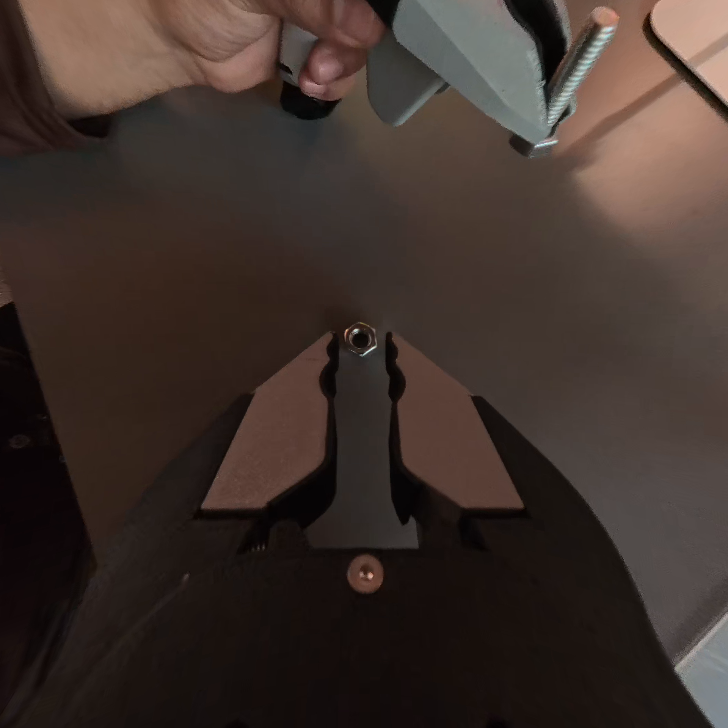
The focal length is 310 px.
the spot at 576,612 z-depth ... 5 cm
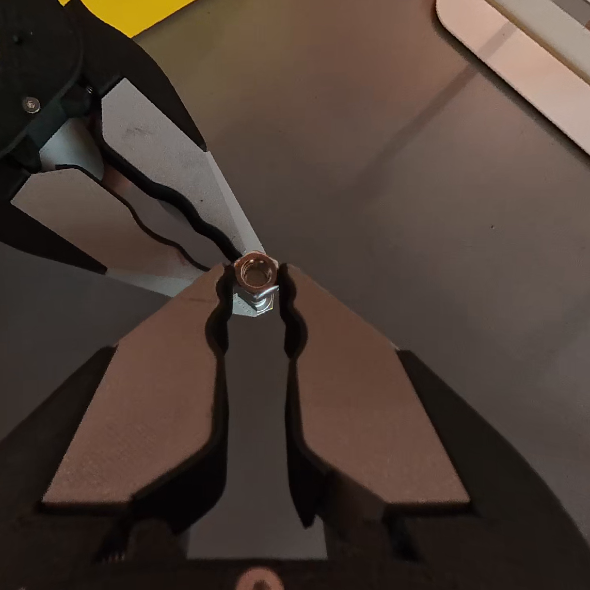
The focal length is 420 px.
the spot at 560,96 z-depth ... 29 cm
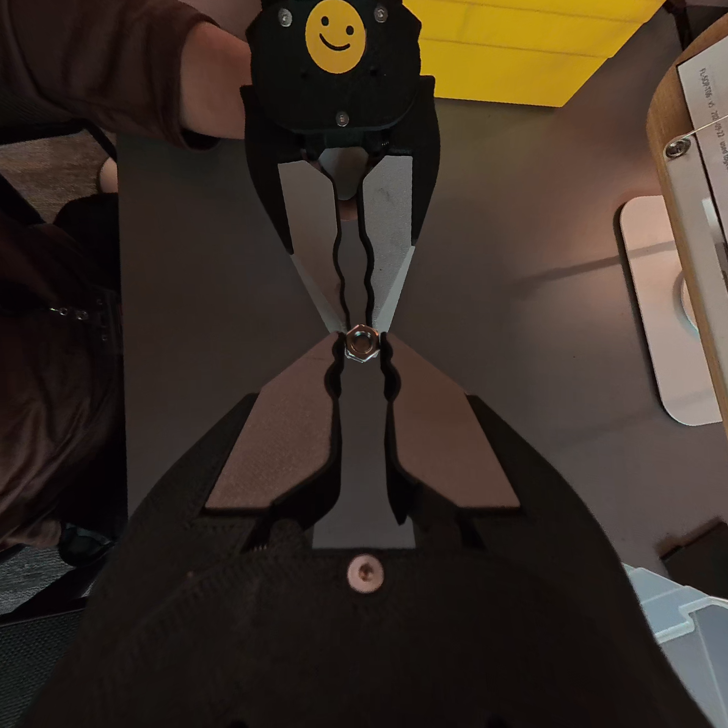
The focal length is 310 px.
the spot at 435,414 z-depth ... 9 cm
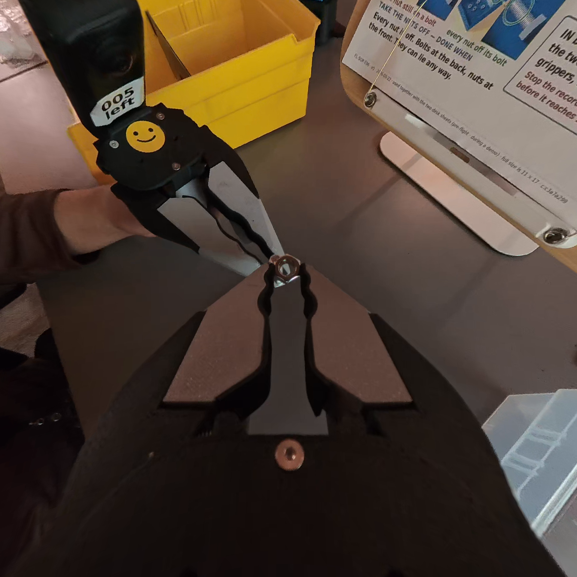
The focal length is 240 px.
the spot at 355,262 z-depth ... 28 cm
